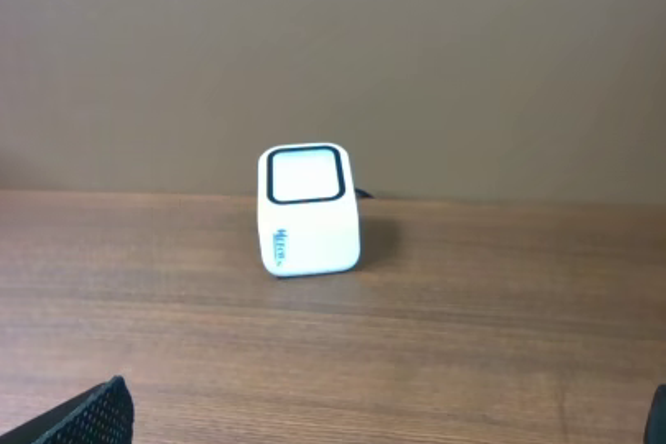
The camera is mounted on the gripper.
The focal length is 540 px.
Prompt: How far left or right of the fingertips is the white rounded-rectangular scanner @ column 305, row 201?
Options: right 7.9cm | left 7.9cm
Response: left 7.9cm

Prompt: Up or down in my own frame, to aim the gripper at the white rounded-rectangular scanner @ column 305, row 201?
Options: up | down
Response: down

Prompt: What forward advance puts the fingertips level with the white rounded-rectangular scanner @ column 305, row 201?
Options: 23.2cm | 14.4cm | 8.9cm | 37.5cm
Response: 37.5cm

